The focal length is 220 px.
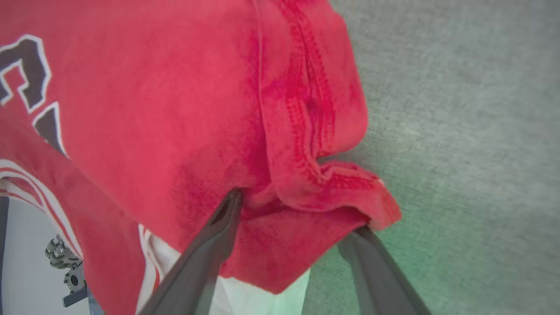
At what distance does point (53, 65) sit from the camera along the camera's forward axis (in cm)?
13.2

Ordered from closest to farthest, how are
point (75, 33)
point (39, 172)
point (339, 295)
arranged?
point (339, 295)
point (75, 33)
point (39, 172)

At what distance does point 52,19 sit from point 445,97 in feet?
0.725

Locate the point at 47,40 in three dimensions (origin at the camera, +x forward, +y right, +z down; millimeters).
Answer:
(130, -148, -74)

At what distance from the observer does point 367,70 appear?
87mm

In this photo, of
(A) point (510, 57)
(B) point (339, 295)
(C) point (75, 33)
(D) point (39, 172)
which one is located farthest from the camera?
(D) point (39, 172)

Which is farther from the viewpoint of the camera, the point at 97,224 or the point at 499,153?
the point at 97,224

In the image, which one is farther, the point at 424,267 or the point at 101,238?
the point at 101,238

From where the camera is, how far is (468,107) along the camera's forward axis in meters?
0.080

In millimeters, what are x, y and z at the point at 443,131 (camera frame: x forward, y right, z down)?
(83, 64, -10)

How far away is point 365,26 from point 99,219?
187 mm

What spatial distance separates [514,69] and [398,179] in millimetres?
57

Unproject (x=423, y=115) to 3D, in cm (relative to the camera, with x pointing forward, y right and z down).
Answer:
(8.4, 5.6, -1.6)

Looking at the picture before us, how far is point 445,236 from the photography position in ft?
0.285

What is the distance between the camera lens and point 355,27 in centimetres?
8.7

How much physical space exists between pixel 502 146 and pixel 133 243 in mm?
194

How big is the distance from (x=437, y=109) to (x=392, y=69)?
23 millimetres

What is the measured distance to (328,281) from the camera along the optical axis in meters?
0.104

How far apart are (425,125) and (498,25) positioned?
0.044m

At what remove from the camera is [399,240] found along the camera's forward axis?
0.301 feet

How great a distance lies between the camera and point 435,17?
79 millimetres

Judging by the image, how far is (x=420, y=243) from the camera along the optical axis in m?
0.090

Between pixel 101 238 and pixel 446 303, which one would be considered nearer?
pixel 446 303
